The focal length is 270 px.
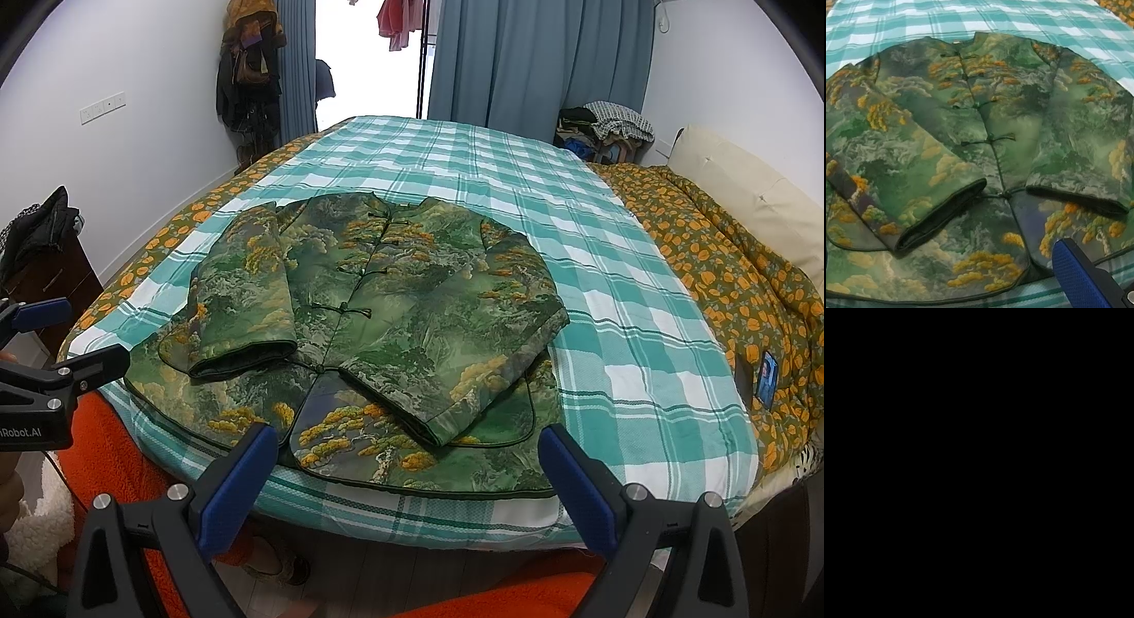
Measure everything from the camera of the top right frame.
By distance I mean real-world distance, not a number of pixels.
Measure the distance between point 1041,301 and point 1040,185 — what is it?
140 millimetres

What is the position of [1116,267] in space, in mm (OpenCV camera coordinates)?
(161, 126, 262)

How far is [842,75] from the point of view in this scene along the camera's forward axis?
17.50 inches

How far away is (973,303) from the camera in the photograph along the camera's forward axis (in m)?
0.231

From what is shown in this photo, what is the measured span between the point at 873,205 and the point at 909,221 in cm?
5.1

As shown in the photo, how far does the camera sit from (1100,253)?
0.866 feet

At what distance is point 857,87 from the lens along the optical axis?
426 mm

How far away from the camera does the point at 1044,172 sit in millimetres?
342

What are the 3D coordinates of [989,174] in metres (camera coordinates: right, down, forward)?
(0.013, 0.026, 0.356)

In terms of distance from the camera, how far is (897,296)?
0.226 meters

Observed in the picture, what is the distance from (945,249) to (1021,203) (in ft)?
0.357

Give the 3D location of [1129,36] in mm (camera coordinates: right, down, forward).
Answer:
(582, -440, 846)

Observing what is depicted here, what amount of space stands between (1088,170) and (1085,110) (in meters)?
0.118

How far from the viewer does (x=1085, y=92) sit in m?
0.442

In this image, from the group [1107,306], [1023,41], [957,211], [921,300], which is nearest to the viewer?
[1107,306]

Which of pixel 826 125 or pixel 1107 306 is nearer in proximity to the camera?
pixel 1107 306

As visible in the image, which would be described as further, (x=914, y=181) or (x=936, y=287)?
(x=914, y=181)

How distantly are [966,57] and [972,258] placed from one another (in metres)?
0.450

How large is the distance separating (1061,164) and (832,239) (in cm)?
29.9

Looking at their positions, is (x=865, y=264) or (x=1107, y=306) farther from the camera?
(x=865, y=264)

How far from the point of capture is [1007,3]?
37.68 inches

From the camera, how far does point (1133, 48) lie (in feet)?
2.533

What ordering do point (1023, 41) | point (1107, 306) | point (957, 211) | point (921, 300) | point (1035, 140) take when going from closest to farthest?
point (1107, 306)
point (921, 300)
point (957, 211)
point (1035, 140)
point (1023, 41)
